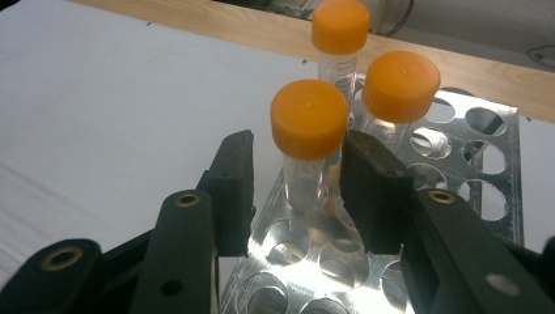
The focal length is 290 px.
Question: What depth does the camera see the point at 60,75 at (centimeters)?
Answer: 29.1 cm.

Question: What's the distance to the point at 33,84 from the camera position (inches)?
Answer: 11.2 in.

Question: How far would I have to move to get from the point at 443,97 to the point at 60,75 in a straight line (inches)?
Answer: 13.6 in.

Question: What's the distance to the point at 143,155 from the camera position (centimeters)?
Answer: 23.1 cm.

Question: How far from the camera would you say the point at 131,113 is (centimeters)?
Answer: 25.8 cm.

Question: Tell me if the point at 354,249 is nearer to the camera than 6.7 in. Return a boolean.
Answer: True

